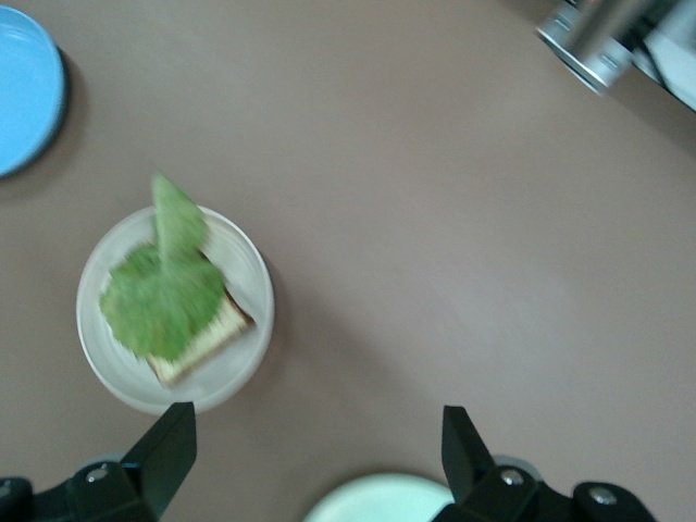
Prompt: Report the depth value at point (624, 162).
Response: 39.3 centimeters.

Prompt: is point (86, 40) more distant from the lens than point (649, 211)
Response: Yes.

Prompt: Quick one: depth of point (241, 193)?
Response: 43.1 centimeters.

Prompt: Point (54, 213) is less than 20 centimeters from camera, true?
Response: No.

Prompt: Tell me the distance from the viewpoint to point (290, 319).
Response: 41.1 centimeters.

